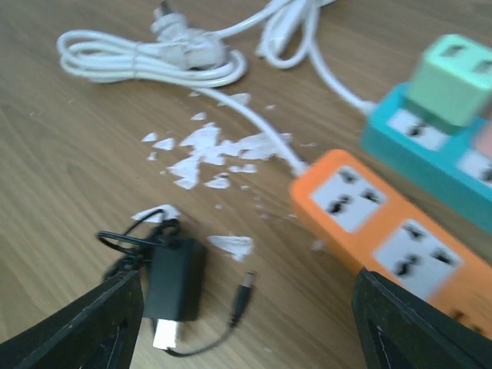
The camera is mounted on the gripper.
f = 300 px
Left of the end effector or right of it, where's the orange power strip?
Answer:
The side of the gripper that the orange power strip is on is the right.
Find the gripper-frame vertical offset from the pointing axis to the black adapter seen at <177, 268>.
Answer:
The up/down move of the end effector in its own frame that lines it up with the black adapter seen at <177, 268> is 5.2 centimeters down.
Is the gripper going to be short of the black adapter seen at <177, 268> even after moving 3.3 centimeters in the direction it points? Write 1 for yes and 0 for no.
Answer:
1
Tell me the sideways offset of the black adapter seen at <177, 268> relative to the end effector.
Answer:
Compared with the fingertips, the black adapter seen at <177, 268> sits off to the side by 4.2 centimeters to the left.
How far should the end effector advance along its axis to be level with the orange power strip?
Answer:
In the gripper's forward direction, the gap from the tips to the orange power strip measures 7.5 centimeters.
